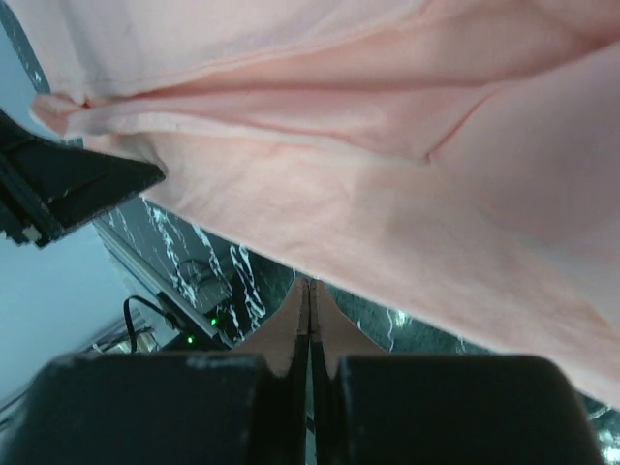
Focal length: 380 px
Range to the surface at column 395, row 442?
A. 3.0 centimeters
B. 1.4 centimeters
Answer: A
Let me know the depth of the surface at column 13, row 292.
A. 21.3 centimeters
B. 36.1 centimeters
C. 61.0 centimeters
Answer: C
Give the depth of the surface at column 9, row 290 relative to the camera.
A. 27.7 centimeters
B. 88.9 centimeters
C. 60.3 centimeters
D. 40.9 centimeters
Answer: C
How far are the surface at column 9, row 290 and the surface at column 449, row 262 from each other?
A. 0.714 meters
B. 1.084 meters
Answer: A
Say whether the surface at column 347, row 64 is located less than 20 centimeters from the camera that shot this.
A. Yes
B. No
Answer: A
